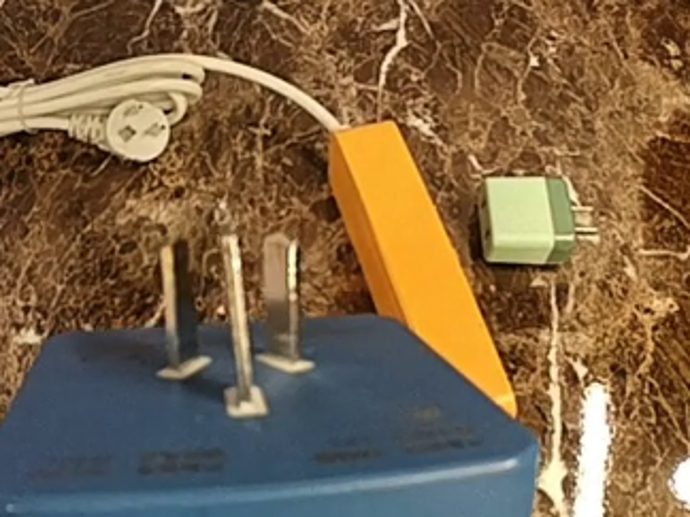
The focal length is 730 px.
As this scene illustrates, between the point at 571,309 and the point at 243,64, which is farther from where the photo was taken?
the point at 243,64

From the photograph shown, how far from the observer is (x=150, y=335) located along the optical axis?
105mm

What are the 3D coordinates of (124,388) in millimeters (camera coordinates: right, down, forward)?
(-27, 16, 87)

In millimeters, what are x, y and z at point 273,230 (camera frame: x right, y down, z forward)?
(-37, -14, 378)

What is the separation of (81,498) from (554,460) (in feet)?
0.998

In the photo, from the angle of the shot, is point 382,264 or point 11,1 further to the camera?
point 11,1

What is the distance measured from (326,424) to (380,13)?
41.7 centimetres

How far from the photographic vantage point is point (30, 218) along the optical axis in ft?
1.235

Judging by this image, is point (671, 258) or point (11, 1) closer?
point (671, 258)

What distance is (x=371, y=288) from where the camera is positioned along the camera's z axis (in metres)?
0.354

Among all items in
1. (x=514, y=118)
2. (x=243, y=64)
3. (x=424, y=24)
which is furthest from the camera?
(x=424, y=24)

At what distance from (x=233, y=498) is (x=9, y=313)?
1.080 feet

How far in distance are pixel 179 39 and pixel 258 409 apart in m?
0.403

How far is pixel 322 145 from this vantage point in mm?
405

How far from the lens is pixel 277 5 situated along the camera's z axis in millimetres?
456

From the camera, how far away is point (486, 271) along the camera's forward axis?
0.374 metres

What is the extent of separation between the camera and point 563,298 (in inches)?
14.51

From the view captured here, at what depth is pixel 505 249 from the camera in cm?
35.9

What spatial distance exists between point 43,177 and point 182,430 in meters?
0.354

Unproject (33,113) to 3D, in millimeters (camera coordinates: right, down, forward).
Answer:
(-170, -81, 372)

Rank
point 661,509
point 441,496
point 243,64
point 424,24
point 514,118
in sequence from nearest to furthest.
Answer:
point 441,496, point 661,509, point 243,64, point 514,118, point 424,24

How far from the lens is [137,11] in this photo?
0.451m

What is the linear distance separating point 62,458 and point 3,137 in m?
0.385
